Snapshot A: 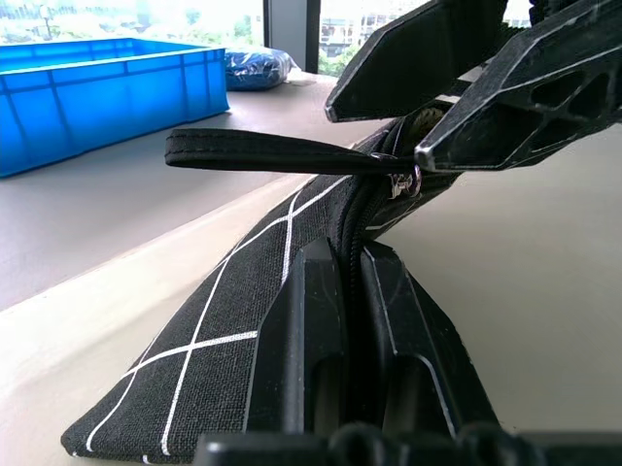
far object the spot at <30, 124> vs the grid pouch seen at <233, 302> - the spot at <30, 124>
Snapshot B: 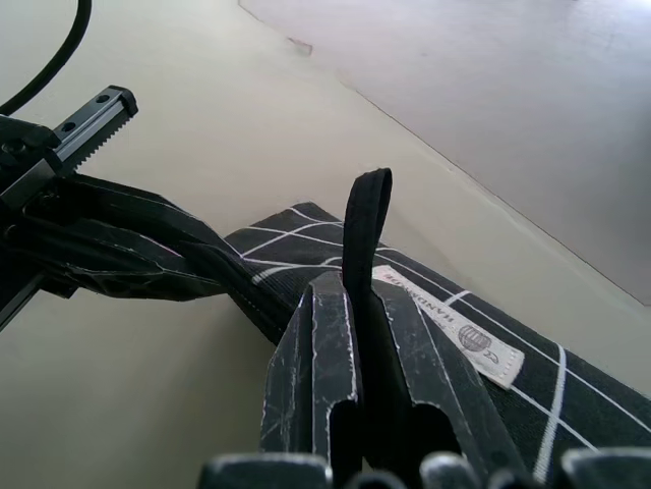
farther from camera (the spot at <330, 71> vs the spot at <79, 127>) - the spot at <330, 71>
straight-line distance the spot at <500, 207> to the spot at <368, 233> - 18.2cm
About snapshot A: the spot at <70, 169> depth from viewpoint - 35.5cm
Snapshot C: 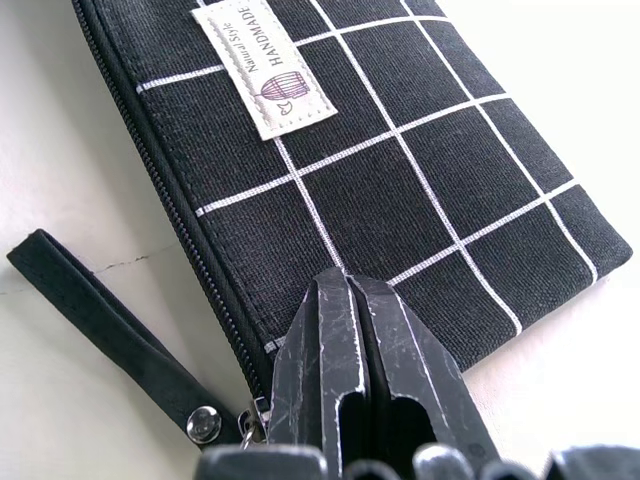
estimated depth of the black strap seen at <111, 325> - 10.4cm
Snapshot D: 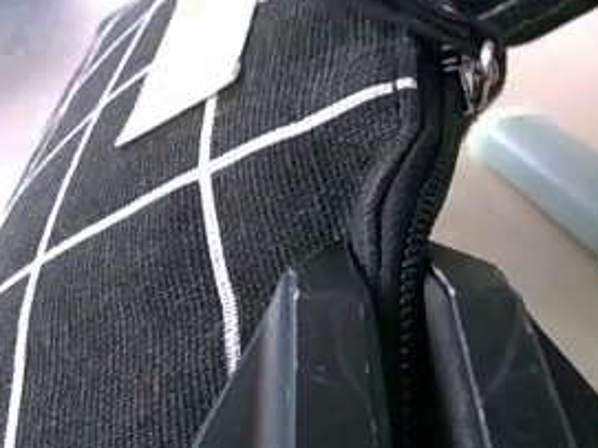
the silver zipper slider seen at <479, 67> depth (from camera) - 12.2cm
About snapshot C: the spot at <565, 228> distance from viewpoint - 13.0cm
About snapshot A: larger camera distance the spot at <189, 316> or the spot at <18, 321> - the spot at <18, 321>
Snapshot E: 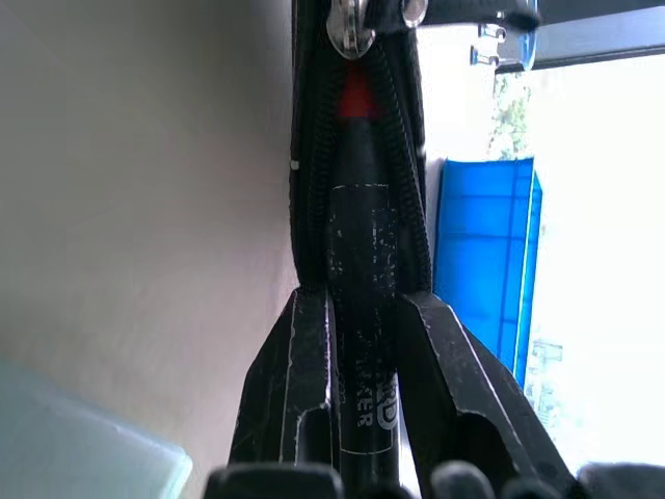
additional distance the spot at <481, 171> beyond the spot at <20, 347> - 33.4cm
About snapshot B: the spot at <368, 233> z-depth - 8.6cm
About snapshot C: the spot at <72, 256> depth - 10.9cm
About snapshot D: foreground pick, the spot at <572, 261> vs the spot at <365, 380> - the spot at <365, 380>
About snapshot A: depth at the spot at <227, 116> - 50.1cm
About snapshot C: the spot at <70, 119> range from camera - 12.6cm
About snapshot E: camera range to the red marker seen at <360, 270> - 8.7cm
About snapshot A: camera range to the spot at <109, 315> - 18.8cm
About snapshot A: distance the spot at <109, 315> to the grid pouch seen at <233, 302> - 10.7cm
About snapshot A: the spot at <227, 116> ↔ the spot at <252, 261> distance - 42.2cm
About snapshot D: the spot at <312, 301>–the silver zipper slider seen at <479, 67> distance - 5.7cm
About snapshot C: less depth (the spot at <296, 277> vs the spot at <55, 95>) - the spot at <296, 277>
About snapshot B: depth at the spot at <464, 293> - 14.6cm
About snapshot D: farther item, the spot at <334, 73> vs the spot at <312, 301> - the spot at <334, 73>
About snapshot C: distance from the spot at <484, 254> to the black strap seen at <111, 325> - 10.7cm
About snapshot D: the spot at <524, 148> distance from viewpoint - 26.8cm
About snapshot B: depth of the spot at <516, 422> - 11.4cm
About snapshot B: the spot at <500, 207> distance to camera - 23.8cm
